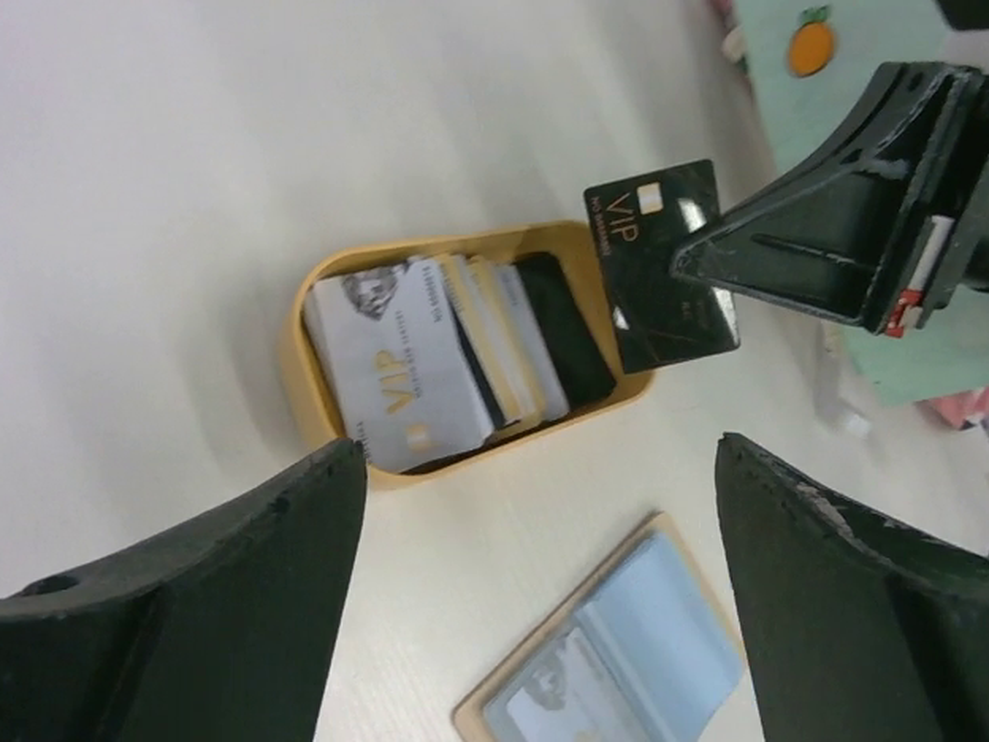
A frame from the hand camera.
Quick one: is the black credit card located at (672,317) leftward of the tool tip?
No.

tcp to the black credit card located at (672,317) along the approach axis, how far
Tell me briefly.
120 millimeters ahead.

